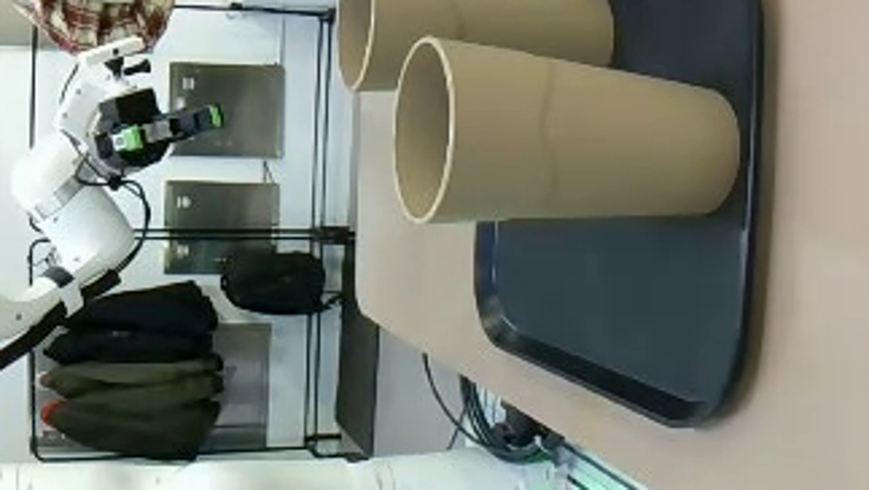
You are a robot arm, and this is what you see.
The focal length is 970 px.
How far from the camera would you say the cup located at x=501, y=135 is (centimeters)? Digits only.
40.7

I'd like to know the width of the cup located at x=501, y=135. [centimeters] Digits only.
7.2

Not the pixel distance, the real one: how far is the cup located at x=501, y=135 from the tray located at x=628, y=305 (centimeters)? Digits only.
19.8

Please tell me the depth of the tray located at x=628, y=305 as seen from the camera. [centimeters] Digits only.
56.4

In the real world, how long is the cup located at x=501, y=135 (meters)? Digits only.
0.172

